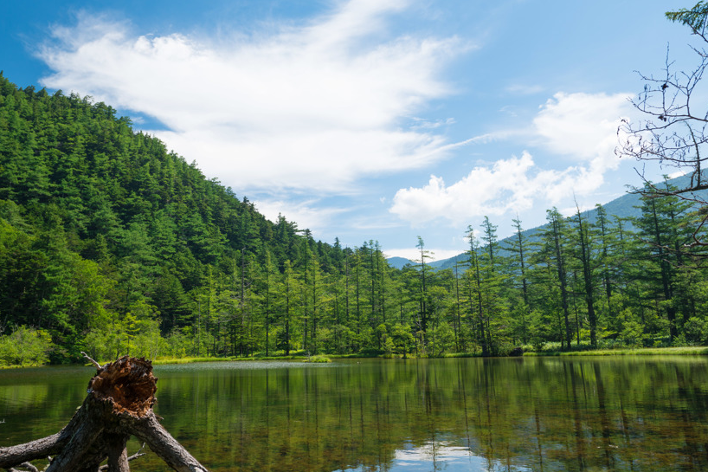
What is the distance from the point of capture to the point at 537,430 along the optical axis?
10766 millimetres

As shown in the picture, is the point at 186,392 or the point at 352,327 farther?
the point at 352,327

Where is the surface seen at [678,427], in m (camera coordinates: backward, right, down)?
(-10.52, 7.26, 4.27)

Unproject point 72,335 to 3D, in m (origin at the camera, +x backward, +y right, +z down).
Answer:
(-50.87, -32.42, 11.41)

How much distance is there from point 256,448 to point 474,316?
47.1m

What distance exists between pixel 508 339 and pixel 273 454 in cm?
4622

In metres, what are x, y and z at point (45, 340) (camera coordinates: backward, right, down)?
(-46.66, -32.62, 11.04)

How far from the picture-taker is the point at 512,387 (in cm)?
1940

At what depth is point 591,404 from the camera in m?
14.3

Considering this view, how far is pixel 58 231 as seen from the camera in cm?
6322

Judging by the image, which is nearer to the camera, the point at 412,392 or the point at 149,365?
the point at 149,365

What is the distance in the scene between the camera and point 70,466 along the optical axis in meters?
4.20

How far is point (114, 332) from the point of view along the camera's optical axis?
5141cm

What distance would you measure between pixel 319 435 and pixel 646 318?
48848 mm

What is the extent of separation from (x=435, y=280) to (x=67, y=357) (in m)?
46.6

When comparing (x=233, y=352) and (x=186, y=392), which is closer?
(x=186, y=392)

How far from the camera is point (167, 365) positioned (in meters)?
48.8

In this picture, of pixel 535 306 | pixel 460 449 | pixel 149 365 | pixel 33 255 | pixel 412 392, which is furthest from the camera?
pixel 535 306

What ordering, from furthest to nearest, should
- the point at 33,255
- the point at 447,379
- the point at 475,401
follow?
the point at 33,255
the point at 447,379
the point at 475,401

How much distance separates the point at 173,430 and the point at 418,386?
12.5m

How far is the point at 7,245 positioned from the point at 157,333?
21.1 meters

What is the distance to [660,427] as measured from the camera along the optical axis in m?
10.6

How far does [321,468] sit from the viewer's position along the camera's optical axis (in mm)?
8042
